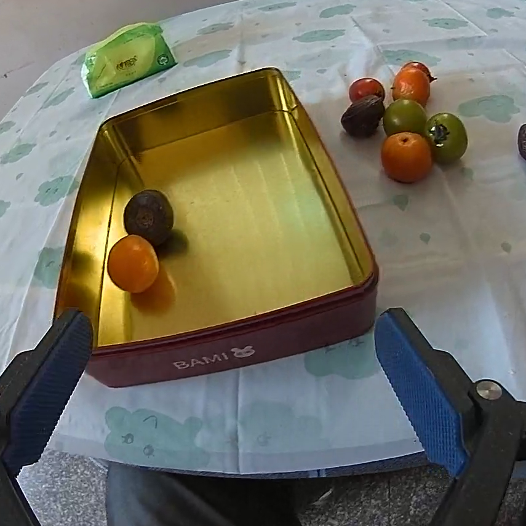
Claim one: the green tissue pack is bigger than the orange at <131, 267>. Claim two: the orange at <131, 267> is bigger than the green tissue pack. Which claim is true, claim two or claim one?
claim one
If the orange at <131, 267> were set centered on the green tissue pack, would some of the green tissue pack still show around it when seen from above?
yes
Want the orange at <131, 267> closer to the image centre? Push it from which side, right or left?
left
